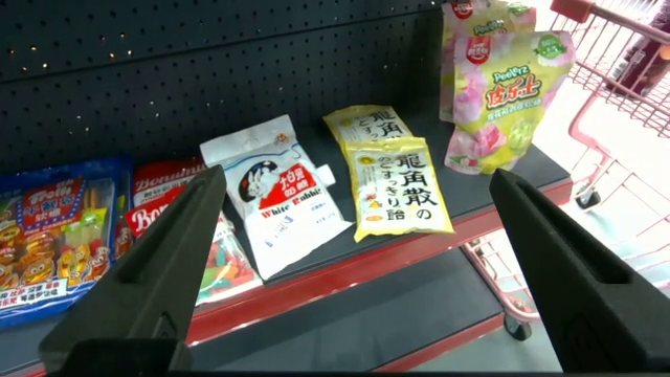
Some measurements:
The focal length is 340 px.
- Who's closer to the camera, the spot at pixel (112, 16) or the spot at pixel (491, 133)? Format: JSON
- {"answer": "spot at pixel (112, 16)"}
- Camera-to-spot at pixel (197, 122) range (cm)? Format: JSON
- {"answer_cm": 55}
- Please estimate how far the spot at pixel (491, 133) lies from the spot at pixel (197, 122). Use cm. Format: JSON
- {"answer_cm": 45}
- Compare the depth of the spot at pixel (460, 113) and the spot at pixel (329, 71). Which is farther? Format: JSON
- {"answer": "spot at pixel (329, 71)"}
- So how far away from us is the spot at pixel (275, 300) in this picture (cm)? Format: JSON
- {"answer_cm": 43}
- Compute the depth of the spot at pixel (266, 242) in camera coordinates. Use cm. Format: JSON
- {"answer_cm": 43}
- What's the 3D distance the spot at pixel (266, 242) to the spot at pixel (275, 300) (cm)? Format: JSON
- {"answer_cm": 7}
